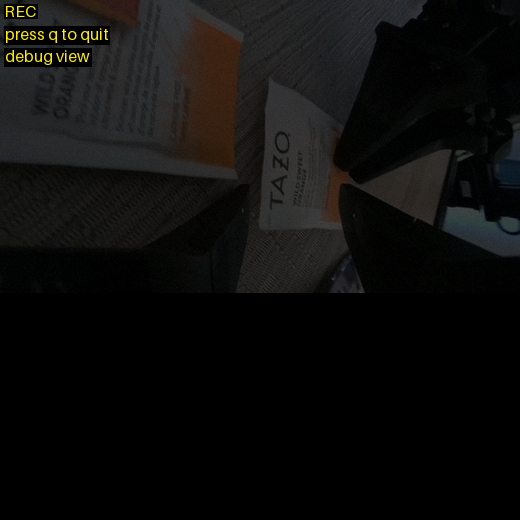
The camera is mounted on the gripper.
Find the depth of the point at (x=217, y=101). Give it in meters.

Roughly 0.101 m

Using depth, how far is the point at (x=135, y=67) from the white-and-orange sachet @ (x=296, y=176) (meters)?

Roughly 0.088 m

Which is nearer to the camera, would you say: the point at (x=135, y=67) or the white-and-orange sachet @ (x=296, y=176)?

The point at (x=135, y=67)

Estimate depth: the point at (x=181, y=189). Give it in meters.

Roughly 0.092 m

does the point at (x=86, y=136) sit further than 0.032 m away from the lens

Yes

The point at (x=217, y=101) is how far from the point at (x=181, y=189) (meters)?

Roughly 0.035 m

